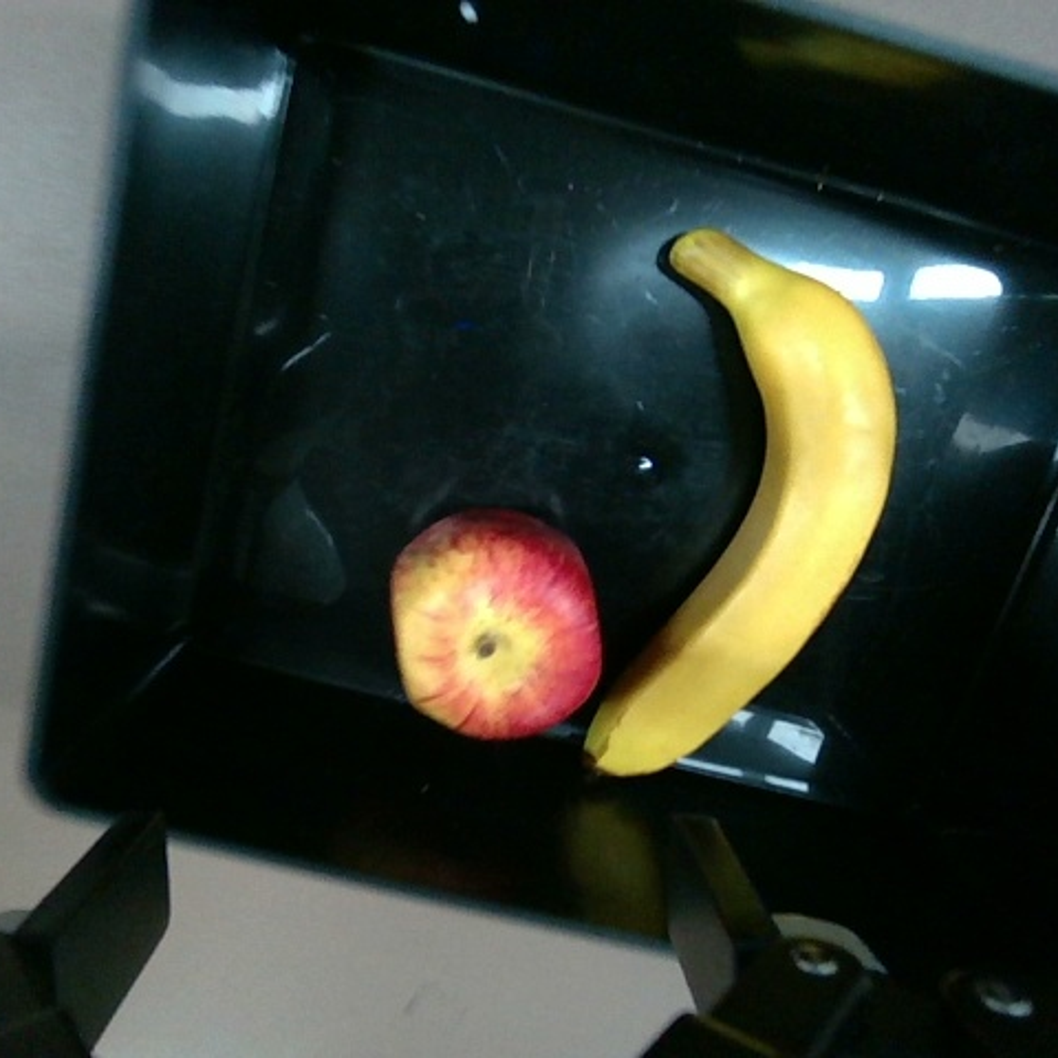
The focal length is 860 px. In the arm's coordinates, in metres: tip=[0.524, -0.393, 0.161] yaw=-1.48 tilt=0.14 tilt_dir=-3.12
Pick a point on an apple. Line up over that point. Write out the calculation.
Apple: at (492, 624)
Going straight down, the gripper lands at: (440, 671)
Offset right in the image ≈ 0.016 m
Offset up in the image ≈ 0.015 m
Image right, in the arm's axes = (cos(yaw), sin(yaw)) = (cos(-1.48), sin(-1.48)) = (0.091, -0.996)
Image up, in the arm's axes = (-sin(yaw), cos(yaw)) = (0.996, 0.091)
Move = offset right * image right + offset up * image up = 0.016 * (0.091, -0.996) + 0.015 * (0.996, 0.091) = (0.016, -0.015) m
New position = tip + move = (0.524, -0.393) + (0.016, -0.015) = (0.540, -0.408) m
Distance to move = sqrt(0.016^2 + (-0.015)^2) = 0.022 m
Lined up before the move (within 0.02 m)? 0.022 >= 0.02, so no
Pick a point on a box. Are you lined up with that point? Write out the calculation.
Box: at (159, 441)
Going straight down, the gripper lands at: (440, 671)
Offset right in the image ≈ -0.084 m
Offset up in the image ≈ 0.070 m
Image right, in the arm's axes = (cos(yaw), sin(yaw)) = (cos(-1.48), sin(-1.48)) = (0.091, -0.996)
Image up, in the arm's axes = (-sin(yaw), cos(yaw)) = (0.996, 0.091)
Move = offset right * image right + offset up * image up = -0.084 * (0.091, -0.996) + 0.070 * (0.996, 0.091) = (0.062, 0.090) m
New position = tip + move = (0.524, -0.393) + (0.062, 0.090) = (0.586, -0.303) m
Distance to move = sqrt(0.062^2 + 0.090^2) = 0.109 m
Lined up (within 0.02 m)? 0.109 >= 0.02, so no
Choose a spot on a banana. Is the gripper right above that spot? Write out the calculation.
Banana: at (785, 519)
Going straight down, the gripper lands at: (440, 671)
Offset right in the image ≈ 0.113 m
Offset up in the image ≈ 0.038 m
Image right, in the arm's axes = (cos(yaw), sin(yaw)) = (cos(-1.48), sin(-1.48)) = (0.091, -0.996)
Image up, in the arm's axes = (-sin(yaw), cos(yaw)) = (0.996, 0.091)
Move = offset right * image right + offset up * image up = 0.113 * (0.091, -0.996) + 0.038 * (0.996, 0.091) = (0.048, -0.109) m
New position = tip + move = (0.524, -0.393) + (0.048, -0.109) = (0.572, -0.502) m
Distance to move = sqrt(0.048^2 + (-0.109)^2) = 0.119 m
Lined up (within 0.02 m)? 0.119 >= 0.02, so no
